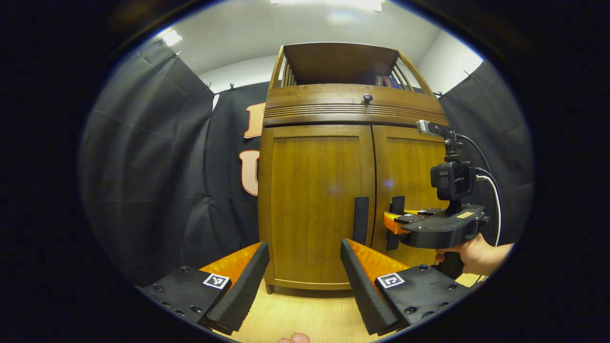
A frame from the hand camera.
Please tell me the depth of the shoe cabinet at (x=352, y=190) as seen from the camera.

I'd say 342 millimetres.

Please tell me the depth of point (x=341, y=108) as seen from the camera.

I'd say 363 millimetres.

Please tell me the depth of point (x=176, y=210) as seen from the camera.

I'd say 686 millimetres.

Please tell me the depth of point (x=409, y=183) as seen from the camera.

I'd say 322 millimetres.

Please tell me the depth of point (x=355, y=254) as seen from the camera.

I'd say 108 millimetres.

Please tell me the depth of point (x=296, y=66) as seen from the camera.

I'd say 689 millimetres.

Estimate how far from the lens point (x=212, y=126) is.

The depth is 1007 millimetres.

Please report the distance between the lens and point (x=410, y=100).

332 millimetres.

